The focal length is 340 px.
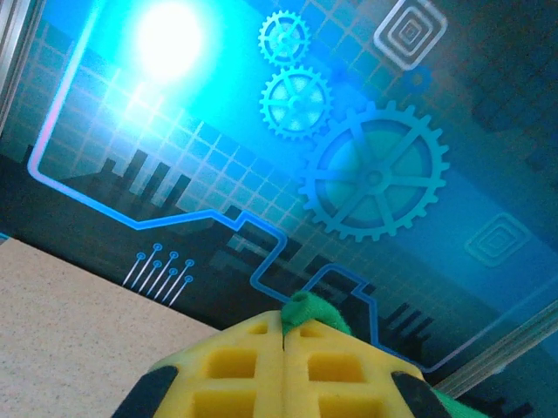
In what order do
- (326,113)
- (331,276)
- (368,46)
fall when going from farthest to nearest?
(331,276)
(326,113)
(368,46)

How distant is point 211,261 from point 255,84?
368 millimetres

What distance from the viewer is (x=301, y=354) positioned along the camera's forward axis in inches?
2.68

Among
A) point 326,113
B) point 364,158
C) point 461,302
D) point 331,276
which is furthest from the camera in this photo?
point 461,302

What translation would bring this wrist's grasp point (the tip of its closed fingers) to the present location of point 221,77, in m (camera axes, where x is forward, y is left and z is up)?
(0.449, 0.094, 0.245)

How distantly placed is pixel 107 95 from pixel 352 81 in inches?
15.74

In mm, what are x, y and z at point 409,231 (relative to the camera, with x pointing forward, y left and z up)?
(706, -272, -47)

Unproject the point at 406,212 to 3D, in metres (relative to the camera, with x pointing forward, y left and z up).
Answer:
(0.684, -0.258, -0.007)

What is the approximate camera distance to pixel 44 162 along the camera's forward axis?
59.3cm

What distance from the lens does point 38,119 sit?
0.557m

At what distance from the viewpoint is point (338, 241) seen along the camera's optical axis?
70.9cm

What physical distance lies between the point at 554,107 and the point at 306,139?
1.448ft

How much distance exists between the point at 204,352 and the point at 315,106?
0.549m

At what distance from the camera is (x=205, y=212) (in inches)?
25.92

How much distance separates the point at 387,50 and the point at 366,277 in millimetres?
463

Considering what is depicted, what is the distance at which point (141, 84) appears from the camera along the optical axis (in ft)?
1.774

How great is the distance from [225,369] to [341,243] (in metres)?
0.656

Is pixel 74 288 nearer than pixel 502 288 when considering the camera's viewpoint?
Yes

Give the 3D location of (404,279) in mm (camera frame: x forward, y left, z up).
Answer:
(767, -286, -160)

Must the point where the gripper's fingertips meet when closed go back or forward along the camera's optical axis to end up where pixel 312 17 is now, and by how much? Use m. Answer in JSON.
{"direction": "forward", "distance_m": 0.415}

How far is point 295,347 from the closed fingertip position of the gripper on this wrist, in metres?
0.023

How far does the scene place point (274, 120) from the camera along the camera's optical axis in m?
0.582

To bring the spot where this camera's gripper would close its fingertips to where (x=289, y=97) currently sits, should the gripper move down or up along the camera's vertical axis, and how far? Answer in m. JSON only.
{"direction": "up", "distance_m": 0.218}

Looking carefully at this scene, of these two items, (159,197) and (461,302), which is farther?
(461,302)

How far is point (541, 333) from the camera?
0.822 metres

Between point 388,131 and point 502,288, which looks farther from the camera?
point 502,288

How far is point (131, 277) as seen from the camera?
2.361 feet
